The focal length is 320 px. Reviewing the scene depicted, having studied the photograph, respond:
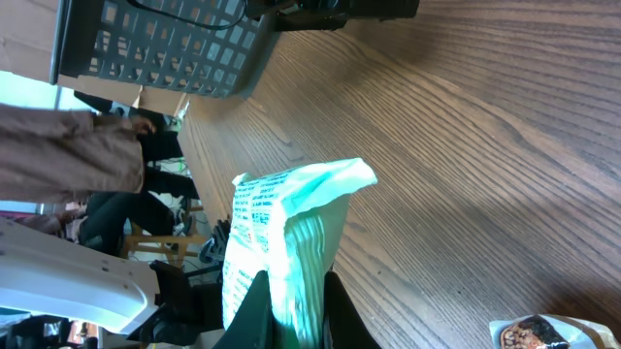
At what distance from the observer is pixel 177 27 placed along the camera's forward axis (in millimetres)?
441

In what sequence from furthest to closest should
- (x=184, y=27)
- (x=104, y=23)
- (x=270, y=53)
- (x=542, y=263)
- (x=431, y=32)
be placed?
(x=270, y=53)
(x=184, y=27)
(x=104, y=23)
(x=431, y=32)
(x=542, y=263)

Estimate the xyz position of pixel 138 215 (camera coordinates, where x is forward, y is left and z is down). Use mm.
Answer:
(1987, 1076, 271)

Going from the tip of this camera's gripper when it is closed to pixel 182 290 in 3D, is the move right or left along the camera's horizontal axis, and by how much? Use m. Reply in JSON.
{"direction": "left", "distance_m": 0.161}

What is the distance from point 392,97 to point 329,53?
134 millimetres

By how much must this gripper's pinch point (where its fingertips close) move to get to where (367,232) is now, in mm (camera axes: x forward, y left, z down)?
(240, -63, 28)

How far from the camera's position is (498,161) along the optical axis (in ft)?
0.810

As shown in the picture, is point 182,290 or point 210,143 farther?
point 210,143

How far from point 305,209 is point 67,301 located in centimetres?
34.9

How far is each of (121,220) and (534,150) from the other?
2170 millimetres

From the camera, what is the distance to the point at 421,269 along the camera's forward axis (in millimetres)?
283

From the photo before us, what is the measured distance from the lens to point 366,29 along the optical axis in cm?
37.6

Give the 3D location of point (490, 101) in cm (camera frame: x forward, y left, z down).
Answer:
(25.8, -15.1, -5.9)

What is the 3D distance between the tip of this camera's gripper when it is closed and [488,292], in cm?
20.9

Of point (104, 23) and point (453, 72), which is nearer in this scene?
point (453, 72)

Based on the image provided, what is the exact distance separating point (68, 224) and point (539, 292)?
8.321 feet

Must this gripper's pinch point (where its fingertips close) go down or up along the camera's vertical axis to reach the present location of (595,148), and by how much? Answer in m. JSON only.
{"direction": "up", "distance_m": 0.051}

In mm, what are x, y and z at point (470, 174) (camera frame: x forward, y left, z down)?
(262, -136, 2)

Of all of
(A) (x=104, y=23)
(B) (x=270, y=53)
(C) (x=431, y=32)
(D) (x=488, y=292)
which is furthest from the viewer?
(B) (x=270, y=53)

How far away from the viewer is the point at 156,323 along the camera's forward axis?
37.3 centimetres

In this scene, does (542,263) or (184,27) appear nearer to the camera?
(542,263)

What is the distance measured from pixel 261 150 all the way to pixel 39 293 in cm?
32.5

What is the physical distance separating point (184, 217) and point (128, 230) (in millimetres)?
354

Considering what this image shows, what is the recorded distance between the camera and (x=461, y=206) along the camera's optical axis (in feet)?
0.864

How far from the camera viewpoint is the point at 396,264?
30.3 cm

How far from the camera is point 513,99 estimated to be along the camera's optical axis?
0.245m

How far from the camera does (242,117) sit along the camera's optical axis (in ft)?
1.936
